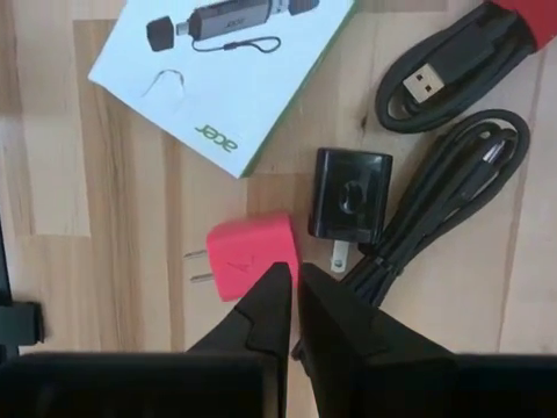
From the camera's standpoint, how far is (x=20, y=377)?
0.04 m

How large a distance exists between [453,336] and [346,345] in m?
0.16

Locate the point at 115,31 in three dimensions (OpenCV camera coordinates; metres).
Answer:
(-0.074, -0.080, 0.166)

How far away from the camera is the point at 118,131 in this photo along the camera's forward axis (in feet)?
0.63

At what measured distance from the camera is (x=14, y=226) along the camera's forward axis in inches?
8.04

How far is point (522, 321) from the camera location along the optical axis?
0.20 m

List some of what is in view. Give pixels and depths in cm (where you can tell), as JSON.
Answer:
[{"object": "pink charger", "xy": [247, 258], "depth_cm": 16.5}, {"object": "black adapter", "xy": [349, 196], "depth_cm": 16.0}, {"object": "white card box", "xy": [223, 70], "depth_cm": 16.6}, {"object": "coiled black cable", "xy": [442, 221]}, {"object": "red-banded cable", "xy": [465, 58]}]

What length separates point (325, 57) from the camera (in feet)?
0.59

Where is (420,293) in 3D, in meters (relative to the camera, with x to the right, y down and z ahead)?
(0.073, 0.044, 0.199)

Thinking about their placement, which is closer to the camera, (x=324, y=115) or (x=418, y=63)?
(x=418, y=63)

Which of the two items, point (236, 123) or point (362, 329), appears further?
point (236, 123)

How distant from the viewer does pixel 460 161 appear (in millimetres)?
164

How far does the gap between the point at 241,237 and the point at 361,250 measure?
5.9cm

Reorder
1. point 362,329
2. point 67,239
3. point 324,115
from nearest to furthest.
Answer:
point 362,329 < point 324,115 < point 67,239

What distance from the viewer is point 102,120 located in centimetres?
19.0

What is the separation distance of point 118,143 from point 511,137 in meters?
0.18

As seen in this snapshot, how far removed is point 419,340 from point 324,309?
2.0 centimetres

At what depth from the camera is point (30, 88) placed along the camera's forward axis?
0.19 m
